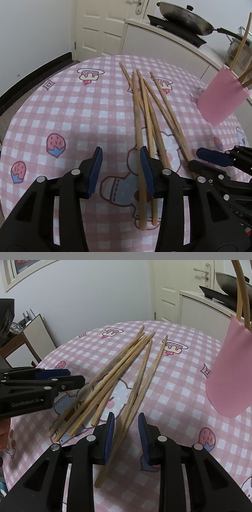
<question>Which one is deeper in the image, the counter at (x=169, y=38) or the spot at pixel (x=155, y=128)? Use a full sentence.</question>
<answer>Of the spot at pixel (x=155, y=128) and the counter at (x=169, y=38), the one farther from the camera is the counter at (x=169, y=38).</answer>
<question>Of the table at (x=74, y=108) and the spot at pixel (x=97, y=204), which lies nearer to the camera? Use a full sentence.</question>
<answer>Between the spot at pixel (x=97, y=204) and the table at (x=74, y=108), the nearer to the camera turns out to be the spot at pixel (x=97, y=204).</answer>
<question>how far away is the spot at pixel (x=167, y=91) from the camera in this shot
I need it in inches. Use a full sentence.</question>
<answer>Along the camera's viewing axis, the spot at pixel (x=167, y=91) is 8.9 in out.</answer>
<question>For the spot at pixel (x=208, y=73) and the holder at (x=221, y=96), which is farther from the camera? Use a full sentence.</question>
<answer>Of the spot at pixel (x=208, y=73) and the holder at (x=221, y=96), the more remote from the camera is the spot at pixel (x=208, y=73).</answer>
